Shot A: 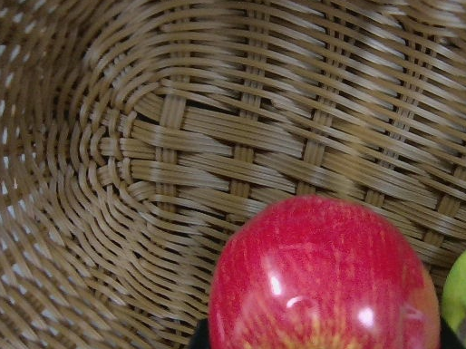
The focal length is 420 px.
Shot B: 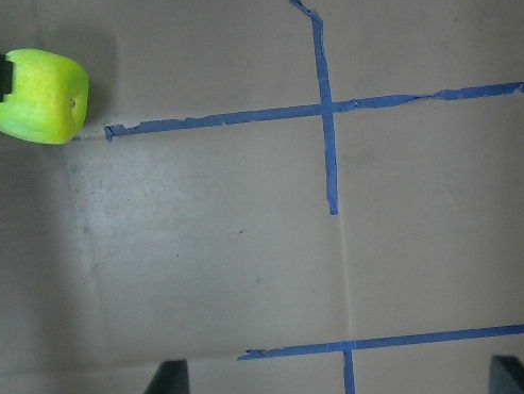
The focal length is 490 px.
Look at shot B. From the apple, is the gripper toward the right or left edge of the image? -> Right
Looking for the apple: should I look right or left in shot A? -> Right
